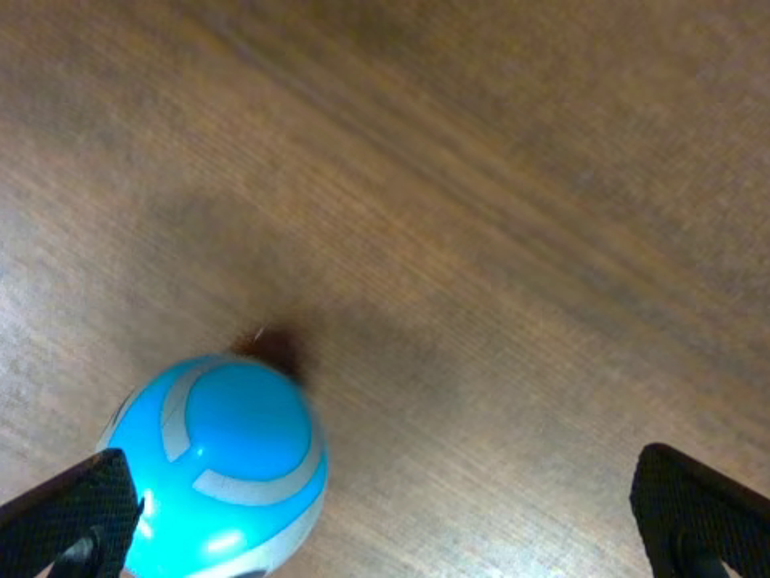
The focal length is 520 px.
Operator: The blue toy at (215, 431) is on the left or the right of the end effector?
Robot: Left.
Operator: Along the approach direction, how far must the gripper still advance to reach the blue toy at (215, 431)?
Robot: Approx. 2.2 cm.
